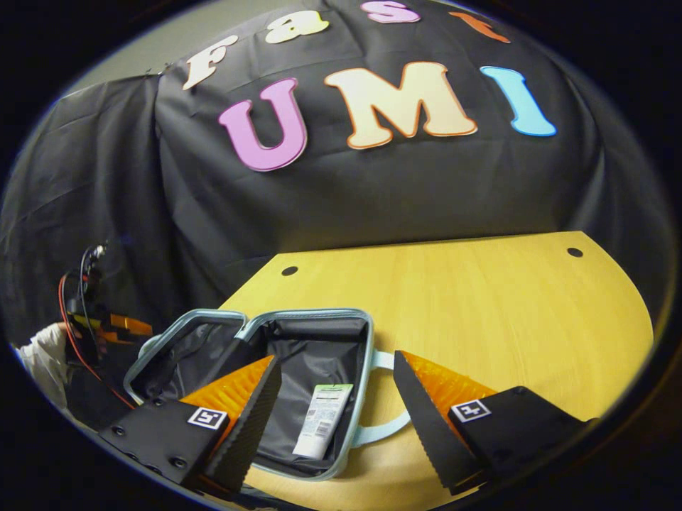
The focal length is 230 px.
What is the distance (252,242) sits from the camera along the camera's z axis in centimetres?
78.5

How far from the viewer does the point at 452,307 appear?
41.4cm

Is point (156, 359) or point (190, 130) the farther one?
point (190, 130)

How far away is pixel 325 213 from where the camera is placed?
0.682m

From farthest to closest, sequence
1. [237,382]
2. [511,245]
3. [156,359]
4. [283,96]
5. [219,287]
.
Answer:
1. [219,287]
2. [511,245]
3. [283,96]
4. [156,359]
5. [237,382]

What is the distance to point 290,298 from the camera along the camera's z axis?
1.884ft

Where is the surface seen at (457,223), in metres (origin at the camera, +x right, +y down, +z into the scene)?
(0.355, -0.113, 0.616)

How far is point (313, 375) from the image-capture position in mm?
305

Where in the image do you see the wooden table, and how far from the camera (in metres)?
[482, 312], 0.373 metres

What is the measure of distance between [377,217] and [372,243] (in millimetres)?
102

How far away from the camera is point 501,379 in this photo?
0.231m

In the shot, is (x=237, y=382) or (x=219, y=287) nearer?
(x=237, y=382)

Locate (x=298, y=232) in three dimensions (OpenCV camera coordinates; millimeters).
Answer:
(-139, -87, 735)

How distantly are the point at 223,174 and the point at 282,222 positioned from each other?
293 mm

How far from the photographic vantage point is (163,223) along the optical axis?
69.3cm

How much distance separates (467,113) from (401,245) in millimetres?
520

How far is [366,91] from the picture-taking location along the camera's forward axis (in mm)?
463

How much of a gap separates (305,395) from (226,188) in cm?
73.8
